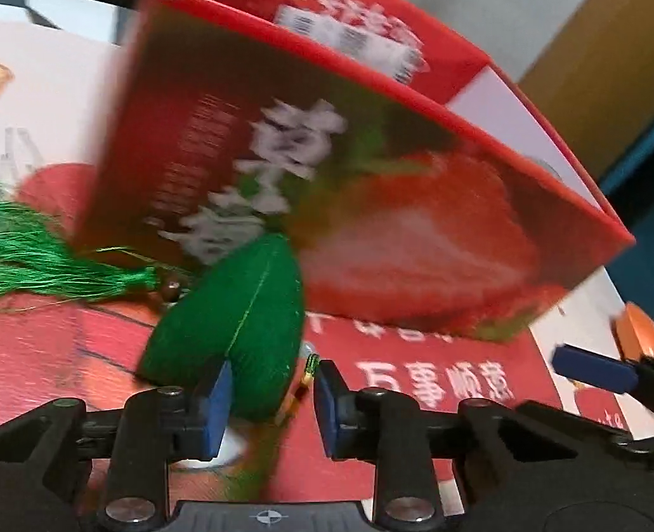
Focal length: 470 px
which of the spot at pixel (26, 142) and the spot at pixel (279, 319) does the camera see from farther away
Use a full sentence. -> Between the spot at pixel (26, 142) and the spot at pixel (279, 319), the one lying at greater depth is the spot at pixel (26, 142).
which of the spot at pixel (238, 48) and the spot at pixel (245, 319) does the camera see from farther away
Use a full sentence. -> Between the spot at pixel (238, 48) and the spot at pixel (245, 319), the one lying at greater depth is the spot at pixel (245, 319).
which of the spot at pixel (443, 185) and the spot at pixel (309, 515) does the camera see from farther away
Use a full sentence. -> Between the spot at pixel (443, 185) and the spot at pixel (309, 515), the one lying at greater depth is the spot at pixel (443, 185).
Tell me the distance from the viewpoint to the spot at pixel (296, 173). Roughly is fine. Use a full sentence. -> The picture puts the spot at pixel (296, 173) at a depth of 173 millimetres.
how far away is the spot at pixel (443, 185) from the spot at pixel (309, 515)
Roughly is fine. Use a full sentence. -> The distance from the spot at pixel (309, 515) to the spot at pixel (443, 185) is 157 millimetres.
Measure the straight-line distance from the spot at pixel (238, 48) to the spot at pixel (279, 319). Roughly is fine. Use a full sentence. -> The spot at pixel (238, 48) and the spot at pixel (279, 319) are 88 millimetres apart.
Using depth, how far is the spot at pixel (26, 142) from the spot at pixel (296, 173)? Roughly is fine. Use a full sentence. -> In the real scene, the spot at pixel (26, 142) and the spot at pixel (296, 173) are separated by 156 millimetres, point to point.
